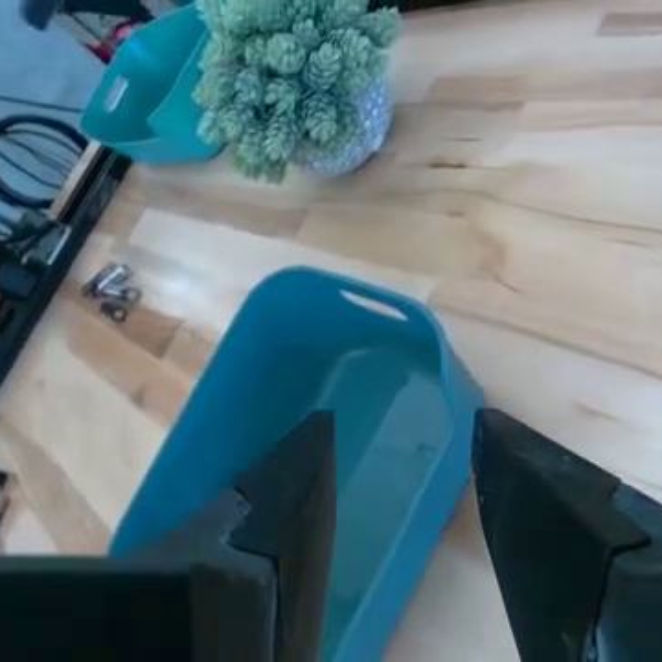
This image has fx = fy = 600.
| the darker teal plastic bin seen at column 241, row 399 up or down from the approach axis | down |
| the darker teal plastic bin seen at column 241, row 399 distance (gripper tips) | 25.0 centimetres |
